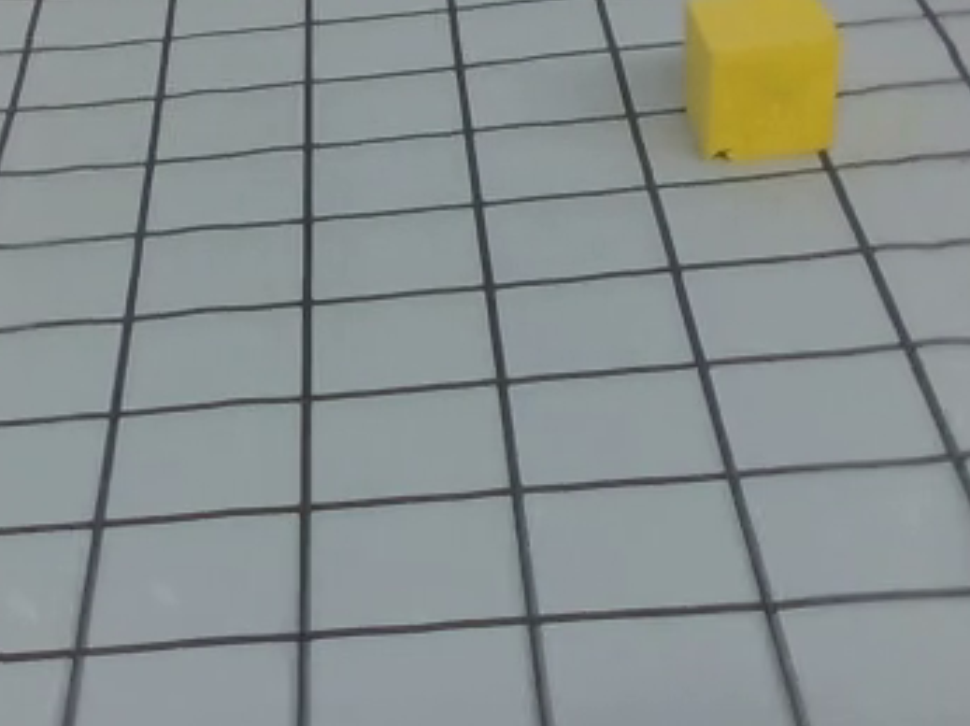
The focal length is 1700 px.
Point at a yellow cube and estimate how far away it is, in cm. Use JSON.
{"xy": [761, 46], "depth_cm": 46.6}
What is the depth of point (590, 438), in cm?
40.4
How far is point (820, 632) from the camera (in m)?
0.35
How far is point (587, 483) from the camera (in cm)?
39.2
